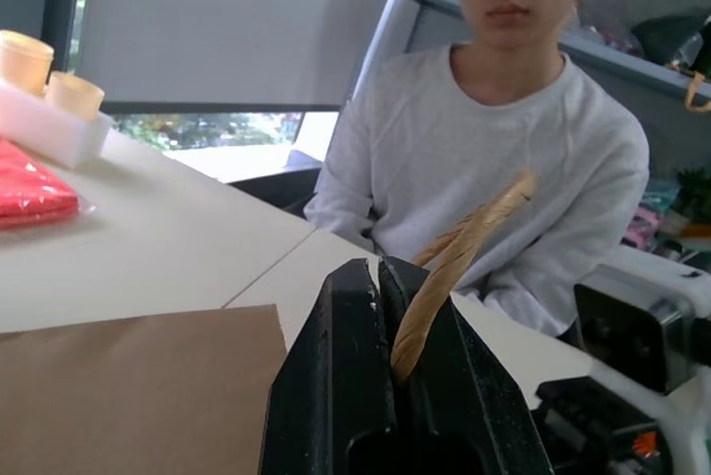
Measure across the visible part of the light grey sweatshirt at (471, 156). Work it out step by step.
Real size ≈ 47.3 cm
Edges: (354, 100), (624, 229)
Apparent size = √((624 − 354)² + (229 − 100)²) = 299 px
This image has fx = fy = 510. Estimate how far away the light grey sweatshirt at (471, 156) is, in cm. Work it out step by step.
Distance from the camera = focal length × real size ÷ apparent size = 510 × 47.3 ÷ 299 = 80.7 cm
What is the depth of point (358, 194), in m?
0.909
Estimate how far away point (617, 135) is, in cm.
68.9
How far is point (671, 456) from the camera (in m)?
0.192
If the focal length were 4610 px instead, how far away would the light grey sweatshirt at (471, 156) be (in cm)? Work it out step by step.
Distance from the camera = focal length × real size ÷ apparent size = 4610 × 47.3 ÷ 299 = 729.3 cm
